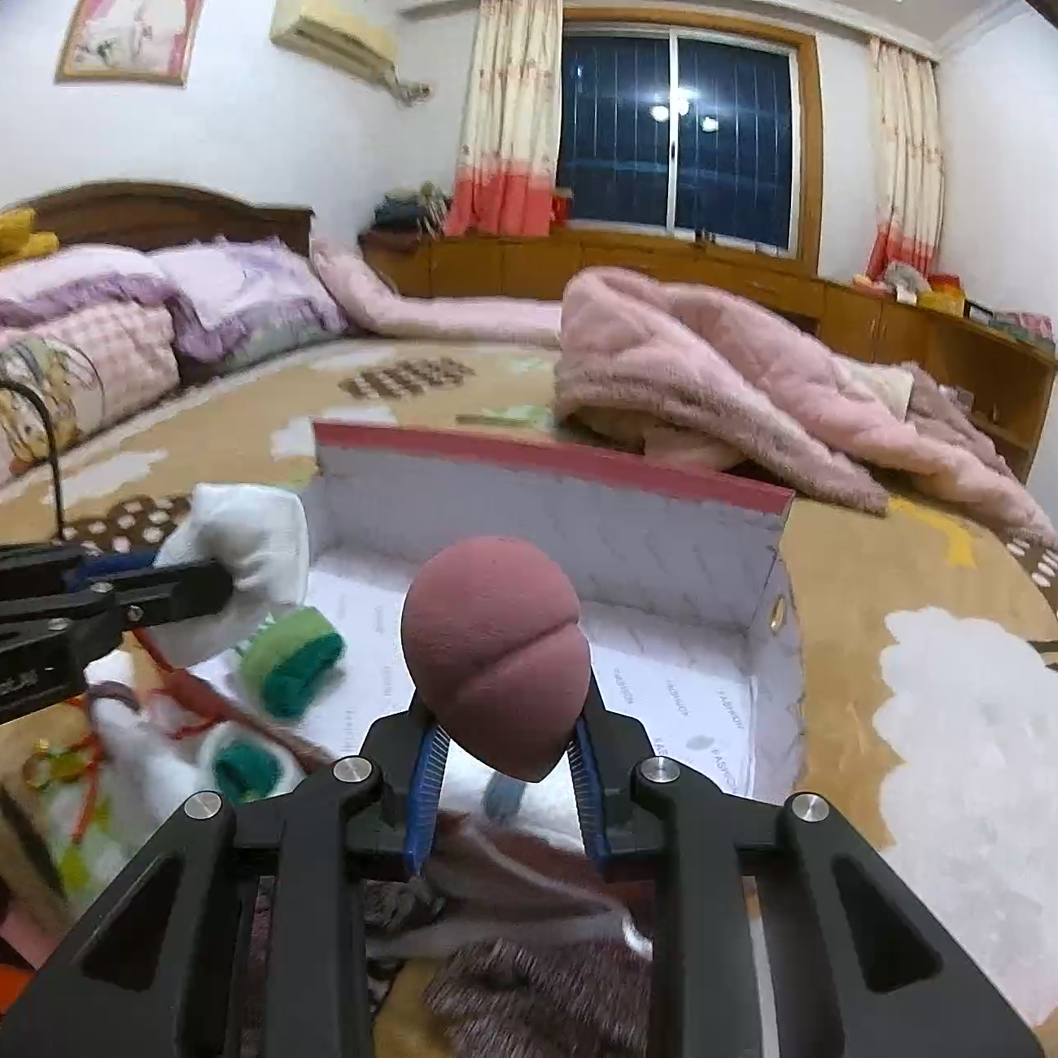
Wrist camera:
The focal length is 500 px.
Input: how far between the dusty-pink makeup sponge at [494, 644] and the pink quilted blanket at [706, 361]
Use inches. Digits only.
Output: 17.6
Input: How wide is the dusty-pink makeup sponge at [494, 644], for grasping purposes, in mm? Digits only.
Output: 39
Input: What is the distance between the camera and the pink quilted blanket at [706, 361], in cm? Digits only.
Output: 43.8
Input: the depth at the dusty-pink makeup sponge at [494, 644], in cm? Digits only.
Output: 8.7
